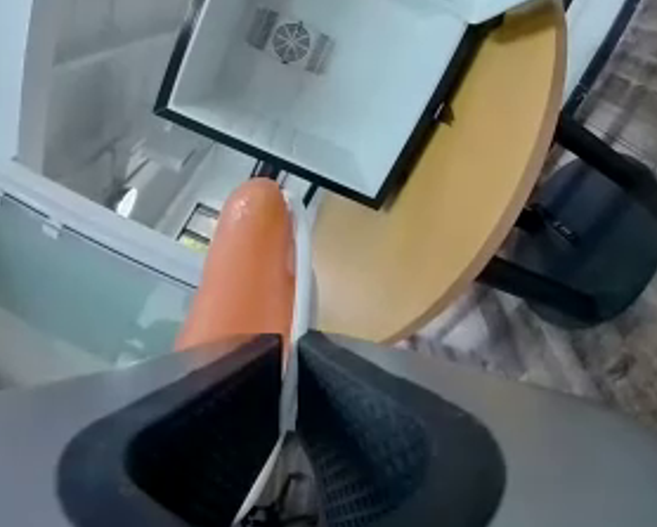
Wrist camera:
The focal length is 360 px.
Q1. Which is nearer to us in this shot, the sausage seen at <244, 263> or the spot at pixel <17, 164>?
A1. sausage seen at <244, 263>

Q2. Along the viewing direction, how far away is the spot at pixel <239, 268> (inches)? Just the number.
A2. 5.0

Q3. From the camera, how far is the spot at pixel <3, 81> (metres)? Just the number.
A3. 1.100

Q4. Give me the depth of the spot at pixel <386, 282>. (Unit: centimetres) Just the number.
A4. 63.0

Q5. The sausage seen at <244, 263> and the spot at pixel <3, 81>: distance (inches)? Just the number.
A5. 75.1

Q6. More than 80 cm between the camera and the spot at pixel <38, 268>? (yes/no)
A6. Yes.

